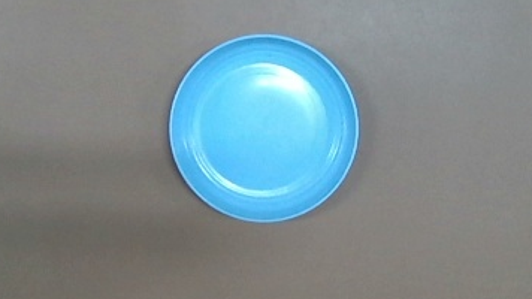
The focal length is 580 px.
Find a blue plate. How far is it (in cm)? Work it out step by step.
Location: (265, 121)
Endpoints: (264, 35), (264, 222)
Apparent span = 222 − 35 = 187 px
Actual span ≈ 19.7 cm
Depth = focal length × actual span / apparent span = 580 × 19.7 / 187 = 61.1 cm
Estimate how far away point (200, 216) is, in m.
0.636
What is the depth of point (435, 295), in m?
0.633
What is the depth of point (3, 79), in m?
0.634
